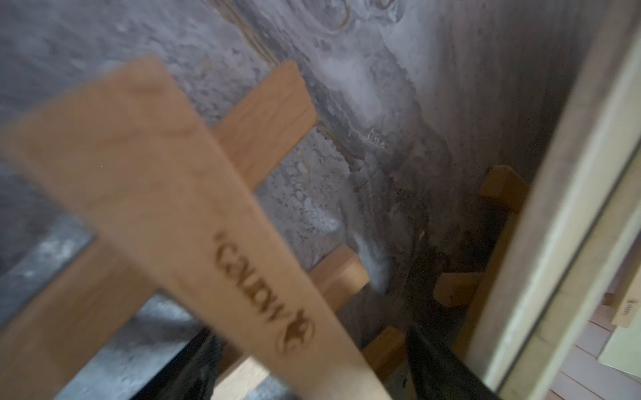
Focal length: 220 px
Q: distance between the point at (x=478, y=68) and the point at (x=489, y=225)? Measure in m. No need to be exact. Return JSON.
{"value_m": 0.11}
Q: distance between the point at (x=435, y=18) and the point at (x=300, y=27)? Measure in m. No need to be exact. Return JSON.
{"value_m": 0.07}
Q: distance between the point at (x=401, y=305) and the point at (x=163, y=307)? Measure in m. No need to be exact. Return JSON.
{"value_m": 0.14}
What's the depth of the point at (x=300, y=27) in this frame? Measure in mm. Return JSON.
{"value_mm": 80}
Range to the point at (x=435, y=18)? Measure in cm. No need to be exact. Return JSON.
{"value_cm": 10}
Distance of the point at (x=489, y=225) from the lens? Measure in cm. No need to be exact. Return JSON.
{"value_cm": 18}
